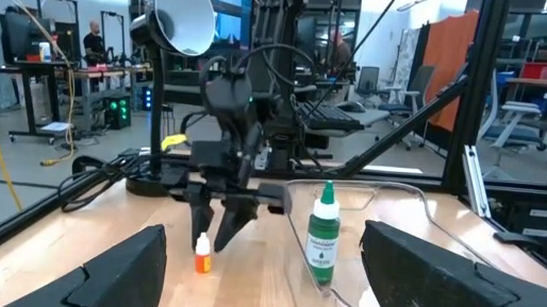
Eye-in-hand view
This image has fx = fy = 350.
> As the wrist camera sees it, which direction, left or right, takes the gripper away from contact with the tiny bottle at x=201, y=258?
right
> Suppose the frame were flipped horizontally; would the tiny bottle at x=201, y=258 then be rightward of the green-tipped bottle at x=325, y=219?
yes
